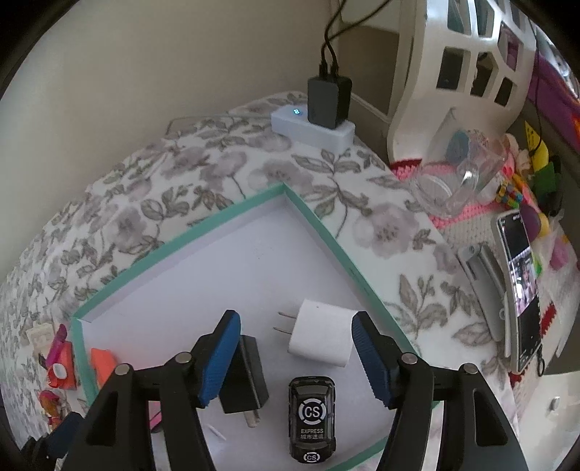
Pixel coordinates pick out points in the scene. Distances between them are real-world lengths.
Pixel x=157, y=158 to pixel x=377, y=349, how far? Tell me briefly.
The Euclidean distance from pixel x=157, y=158 to pixel x=377, y=349 measures 39.4 cm.
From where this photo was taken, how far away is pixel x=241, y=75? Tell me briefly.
Pixel x=241, y=75 appears at a camera distance of 32.7 cm.
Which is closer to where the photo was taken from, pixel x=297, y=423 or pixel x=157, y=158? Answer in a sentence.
For pixel x=297, y=423 versus pixel x=157, y=158, closer to the camera is pixel x=297, y=423.
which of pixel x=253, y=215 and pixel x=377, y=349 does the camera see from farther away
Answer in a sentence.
Of the pair pixel x=253, y=215 and pixel x=377, y=349, the one farther out is pixel x=253, y=215.
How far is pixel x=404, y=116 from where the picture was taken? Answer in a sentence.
Relative to the camera, pixel x=404, y=116 sits at a depth of 20.8 cm.
